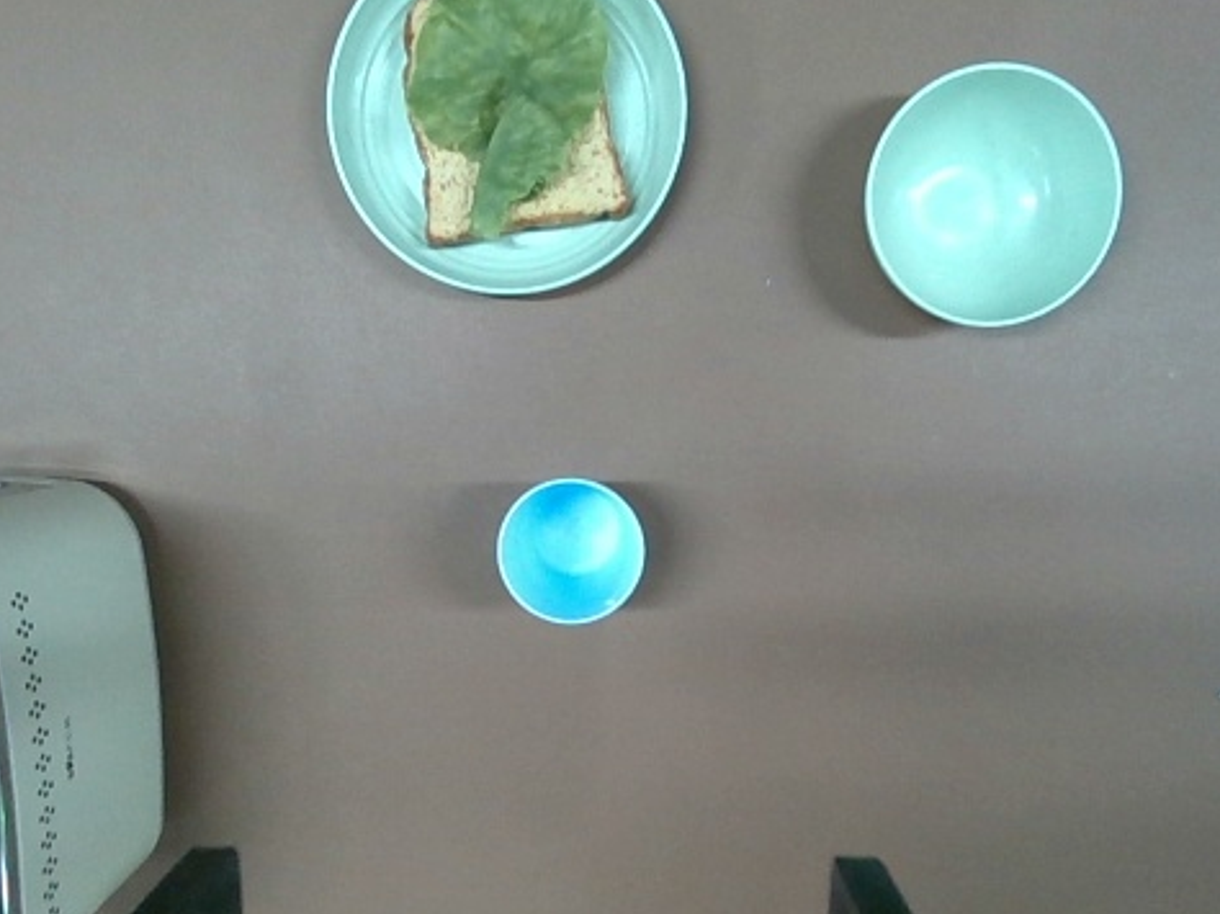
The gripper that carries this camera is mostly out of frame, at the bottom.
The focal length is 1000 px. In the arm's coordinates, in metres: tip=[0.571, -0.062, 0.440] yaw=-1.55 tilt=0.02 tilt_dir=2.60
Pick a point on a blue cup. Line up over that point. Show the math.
Blue cup: pixel (572, 536)
Going straight down, the gripper lands at: (591, 561)
Error right in the image ≈ -0.012 m
Error up in the image ≈ 0.015 m
Image right, in the arm's axes = (cos(yaw), sin(yaw)) = (cos(-1.55), sin(-1.55)) = (0.021, -1.000)
Image up, in the arm's axes = (-sin(yaw), cos(yaw)) = (1.000, 0.021)
Move = error right · image right + error up · image up = -0.012 · (0.021, -1.000) + 0.015 · (1.000, 0.021) = (0.015, 0.012) m
Goal = tip + move = (0.571, -0.062) + (0.015, 0.012) = (0.586, -0.050) m
Distance to move = √(0.015² + 0.012²) = 0.019 m
Lined up before moving (within 0.02 m)? 0.019 < 0.02, so yes
